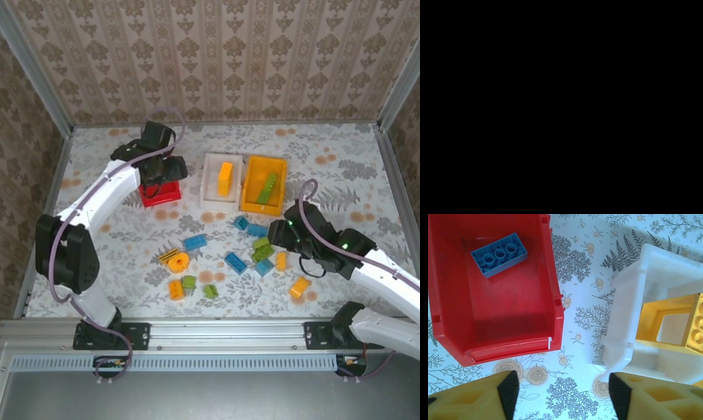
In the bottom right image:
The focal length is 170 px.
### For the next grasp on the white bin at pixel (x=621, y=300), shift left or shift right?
right

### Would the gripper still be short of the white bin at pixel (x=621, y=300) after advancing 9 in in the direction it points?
No

